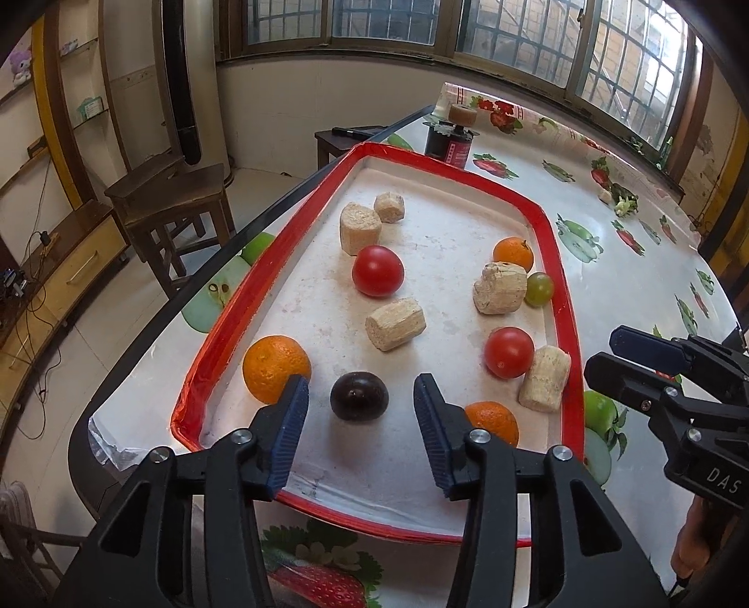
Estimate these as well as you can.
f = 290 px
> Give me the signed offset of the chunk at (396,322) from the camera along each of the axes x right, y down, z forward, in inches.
(0.8, 0.3, 6.0)
